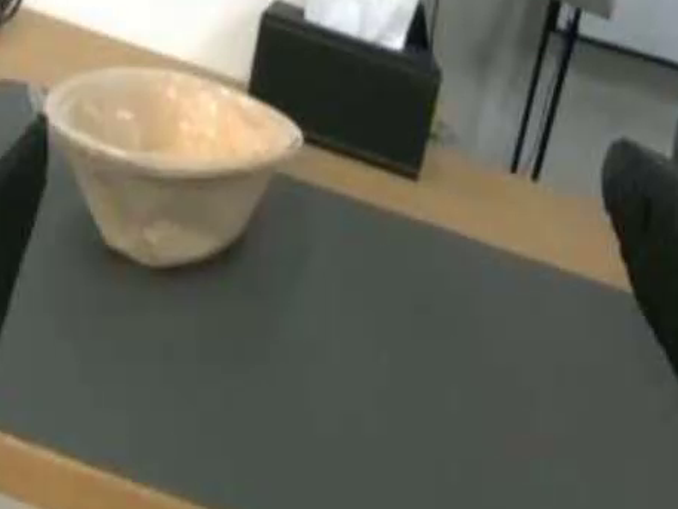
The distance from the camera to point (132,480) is 12.4 inches.
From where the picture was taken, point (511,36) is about 128.8 inches away.
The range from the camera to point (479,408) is 17.9 inches.
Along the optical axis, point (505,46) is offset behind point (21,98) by 105.0 inches.
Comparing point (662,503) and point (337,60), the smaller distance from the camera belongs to point (662,503).
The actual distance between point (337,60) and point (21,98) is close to 12.6 inches.
